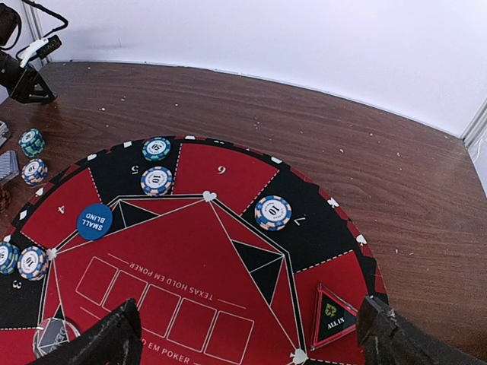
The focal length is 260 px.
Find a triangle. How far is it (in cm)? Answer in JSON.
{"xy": [254, 258], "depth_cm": 26.2}
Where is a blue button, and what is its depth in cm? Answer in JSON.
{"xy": [95, 220], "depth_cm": 26.6}
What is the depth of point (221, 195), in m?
0.307
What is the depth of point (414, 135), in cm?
43.0
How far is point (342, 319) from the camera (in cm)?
22.0
